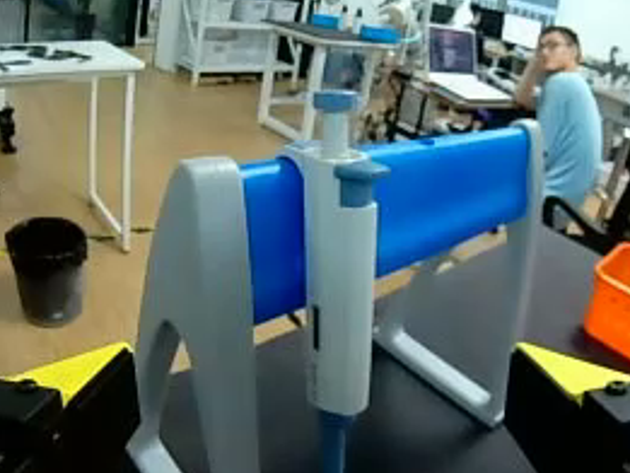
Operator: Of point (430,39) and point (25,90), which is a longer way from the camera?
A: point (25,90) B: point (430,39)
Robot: A
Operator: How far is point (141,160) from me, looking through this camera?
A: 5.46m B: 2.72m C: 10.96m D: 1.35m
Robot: B
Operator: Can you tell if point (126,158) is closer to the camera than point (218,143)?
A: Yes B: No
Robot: A
